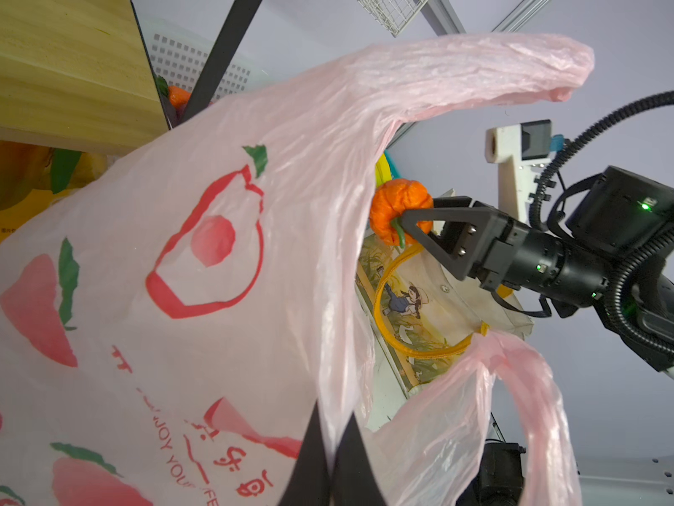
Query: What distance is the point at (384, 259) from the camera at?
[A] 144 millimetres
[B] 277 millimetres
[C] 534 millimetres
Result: C
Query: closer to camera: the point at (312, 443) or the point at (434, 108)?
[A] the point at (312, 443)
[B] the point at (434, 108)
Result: A
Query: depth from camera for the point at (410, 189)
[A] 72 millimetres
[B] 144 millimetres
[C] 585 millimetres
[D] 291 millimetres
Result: D
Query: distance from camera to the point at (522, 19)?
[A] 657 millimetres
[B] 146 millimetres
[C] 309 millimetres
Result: A
